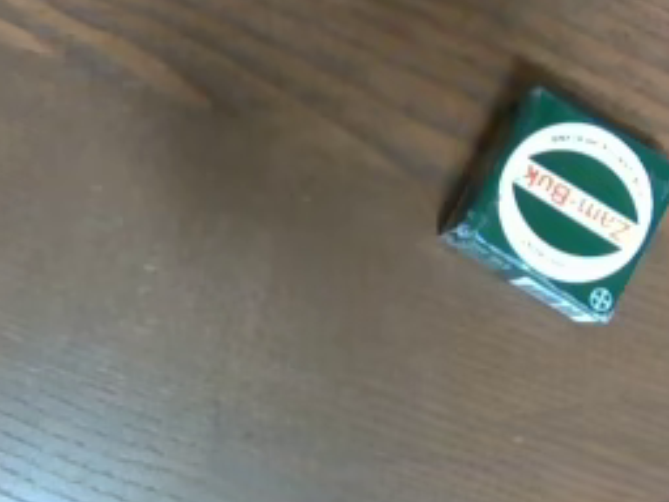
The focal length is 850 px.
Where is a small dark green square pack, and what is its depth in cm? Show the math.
Location: (557, 218)
Edges: (520, 285), (615, 128)
Size in the image = √((615 - 520)² + (285 - 128)²) = 184 px
Real size ≈ 6.5 cm
Depth = focal length × real size / size in the image = 850 × 6.5 / 184 = 30.0 cm
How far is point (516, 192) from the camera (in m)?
0.297
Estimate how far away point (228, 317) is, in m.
0.317
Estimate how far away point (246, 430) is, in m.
0.314
